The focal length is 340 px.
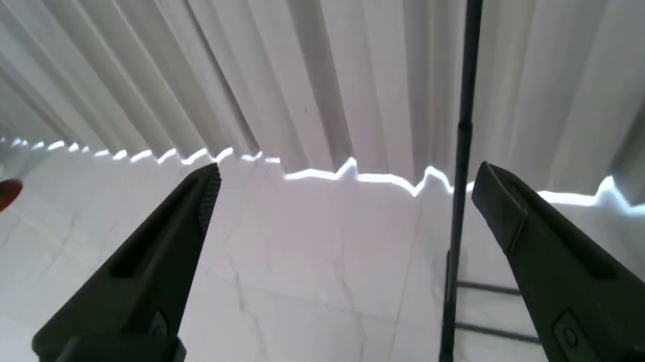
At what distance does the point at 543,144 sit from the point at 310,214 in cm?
82.4

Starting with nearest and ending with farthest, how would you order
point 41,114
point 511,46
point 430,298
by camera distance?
point 511,46 → point 430,298 → point 41,114

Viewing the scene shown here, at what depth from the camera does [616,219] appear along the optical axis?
1090 millimetres

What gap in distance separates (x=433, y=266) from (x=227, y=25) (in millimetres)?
1022

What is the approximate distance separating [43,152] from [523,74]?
2462mm

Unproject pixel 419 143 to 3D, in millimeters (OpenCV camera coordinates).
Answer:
(336, -131, 1190)

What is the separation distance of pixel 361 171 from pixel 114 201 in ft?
3.885

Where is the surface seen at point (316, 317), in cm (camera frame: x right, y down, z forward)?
(-2.0, 44.0, 108.6)

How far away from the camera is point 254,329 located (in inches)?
43.03

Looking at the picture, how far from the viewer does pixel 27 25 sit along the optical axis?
1.273 meters

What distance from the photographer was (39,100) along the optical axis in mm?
1687

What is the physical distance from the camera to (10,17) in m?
1.280

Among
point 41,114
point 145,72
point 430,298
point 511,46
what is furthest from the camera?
point 41,114

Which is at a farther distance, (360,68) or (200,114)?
(200,114)

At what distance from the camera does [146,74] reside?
1345 millimetres

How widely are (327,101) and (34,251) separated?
1.483 meters

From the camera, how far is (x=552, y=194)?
1.193 m

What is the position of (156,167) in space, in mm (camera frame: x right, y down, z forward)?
(-845, -68, 1703)

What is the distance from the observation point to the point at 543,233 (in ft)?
0.500

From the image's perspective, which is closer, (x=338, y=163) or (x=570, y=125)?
(x=570, y=125)

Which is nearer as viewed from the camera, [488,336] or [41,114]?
[488,336]

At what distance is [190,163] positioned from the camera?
5.469ft

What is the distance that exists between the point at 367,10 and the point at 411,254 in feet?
2.540
